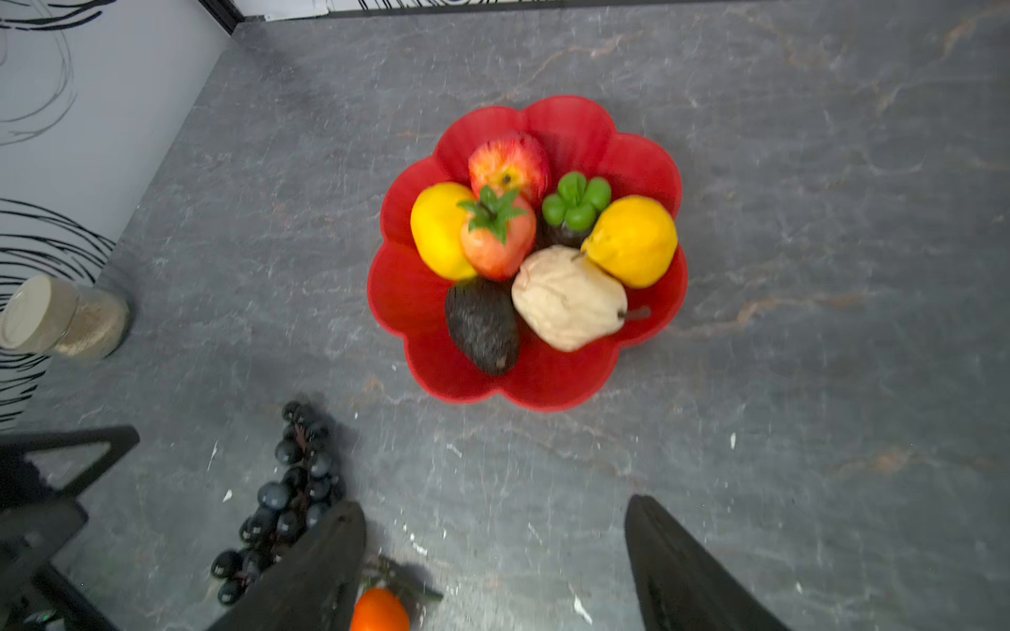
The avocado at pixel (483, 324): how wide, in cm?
5.5 centimeters
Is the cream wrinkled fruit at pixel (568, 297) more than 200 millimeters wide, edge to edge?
No
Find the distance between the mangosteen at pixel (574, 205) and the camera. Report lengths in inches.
10.3 inches
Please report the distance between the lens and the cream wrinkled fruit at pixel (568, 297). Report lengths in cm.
23.3 centimeters
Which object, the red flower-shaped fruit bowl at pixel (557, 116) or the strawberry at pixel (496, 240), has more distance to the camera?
The red flower-shaped fruit bowl
